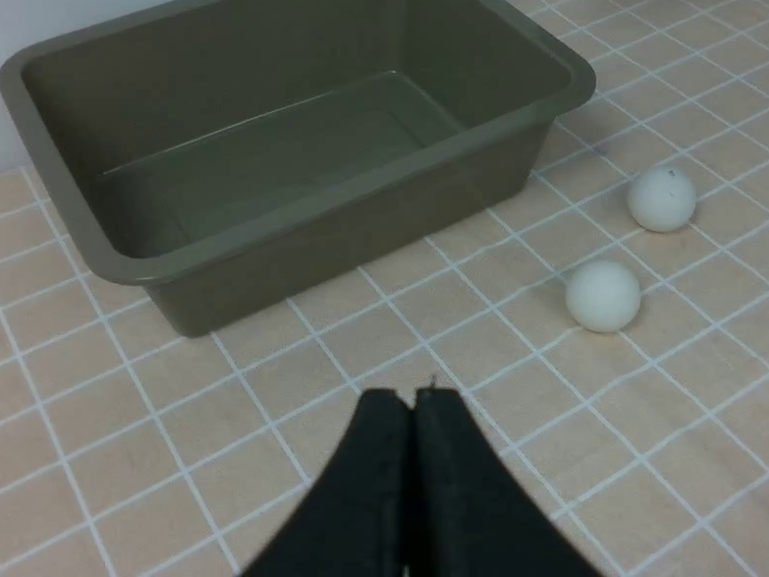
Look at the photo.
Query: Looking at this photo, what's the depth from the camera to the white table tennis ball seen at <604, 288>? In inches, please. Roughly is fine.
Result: Close to 19 inches.
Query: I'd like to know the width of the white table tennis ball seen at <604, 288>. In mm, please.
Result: The white table tennis ball seen at <604, 288>: about 39 millimeters.
